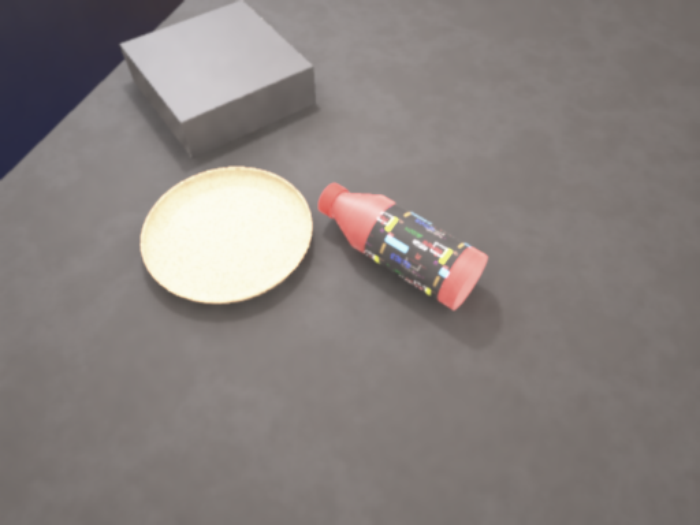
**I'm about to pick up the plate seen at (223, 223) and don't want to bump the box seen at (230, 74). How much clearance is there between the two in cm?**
4

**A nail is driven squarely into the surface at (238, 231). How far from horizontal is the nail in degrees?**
90

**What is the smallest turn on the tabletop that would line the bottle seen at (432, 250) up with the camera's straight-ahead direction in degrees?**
52

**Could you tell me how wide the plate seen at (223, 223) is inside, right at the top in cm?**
16

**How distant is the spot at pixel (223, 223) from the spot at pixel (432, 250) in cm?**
21

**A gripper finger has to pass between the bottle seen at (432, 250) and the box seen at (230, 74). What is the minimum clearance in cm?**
15

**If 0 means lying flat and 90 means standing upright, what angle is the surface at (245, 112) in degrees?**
90

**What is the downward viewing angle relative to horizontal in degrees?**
56

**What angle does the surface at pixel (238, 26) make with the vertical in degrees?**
90

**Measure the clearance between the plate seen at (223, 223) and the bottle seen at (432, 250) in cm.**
1

